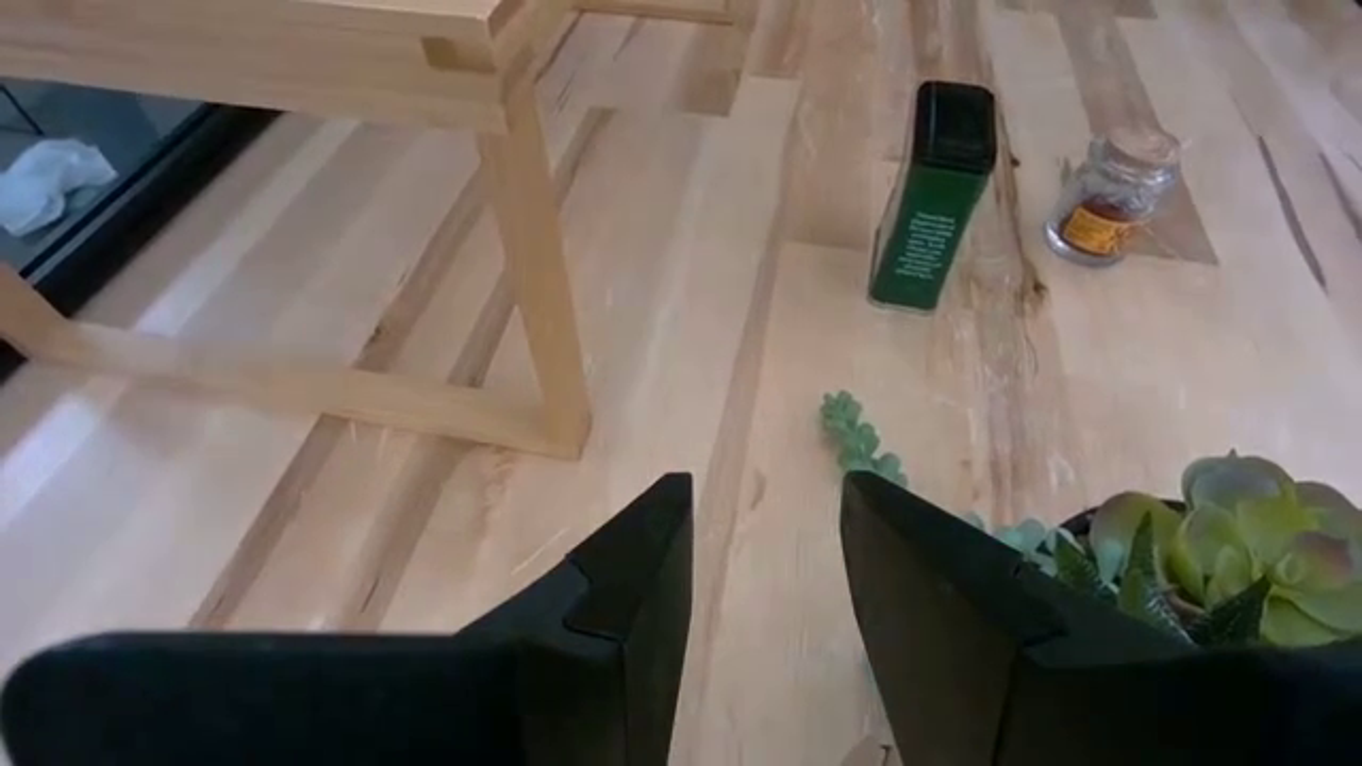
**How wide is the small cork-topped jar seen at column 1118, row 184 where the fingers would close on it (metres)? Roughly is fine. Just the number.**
0.04

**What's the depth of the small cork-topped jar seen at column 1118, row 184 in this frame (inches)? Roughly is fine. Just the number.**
12

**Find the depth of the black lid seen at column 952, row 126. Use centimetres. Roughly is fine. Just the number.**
28

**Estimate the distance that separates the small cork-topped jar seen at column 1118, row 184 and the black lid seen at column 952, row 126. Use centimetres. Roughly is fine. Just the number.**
10

